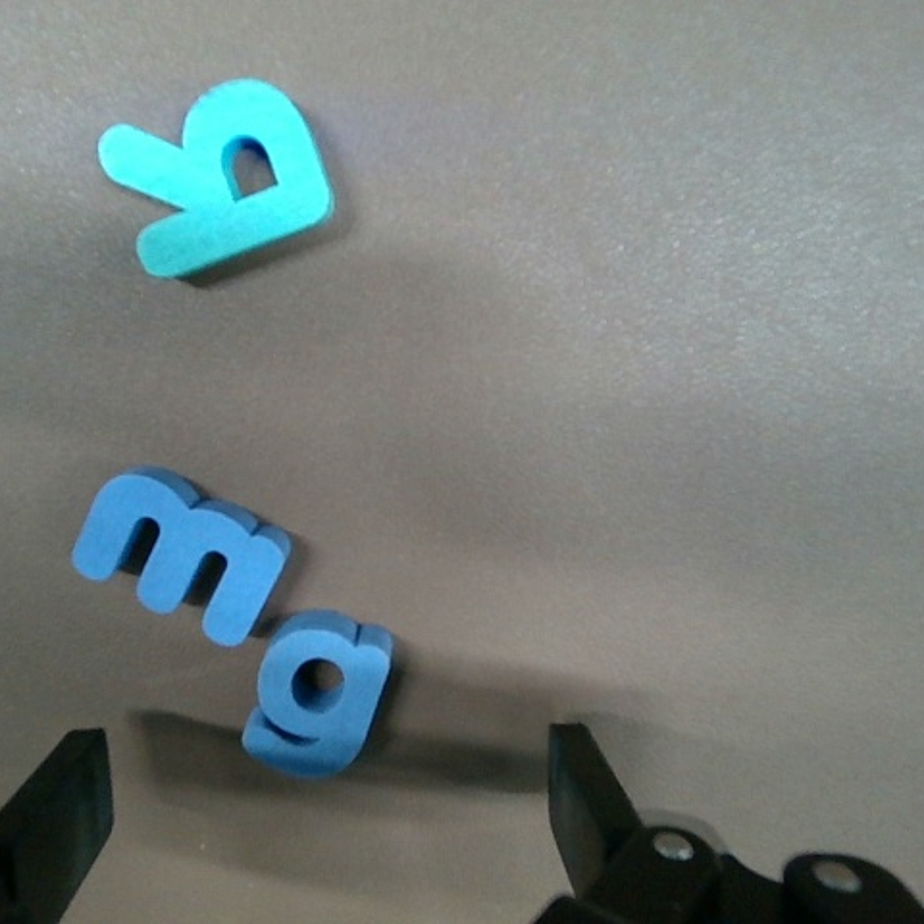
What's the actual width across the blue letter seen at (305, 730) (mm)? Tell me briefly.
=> Side to side, the width of the blue letter seen at (305, 730) is about 24 millimeters.
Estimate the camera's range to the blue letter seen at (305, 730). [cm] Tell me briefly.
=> The camera sees the blue letter seen at (305, 730) at a depth of 14.4 centimeters.
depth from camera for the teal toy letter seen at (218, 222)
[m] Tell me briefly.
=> The teal toy letter seen at (218, 222) appears at a camera distance of 0.123 meters.
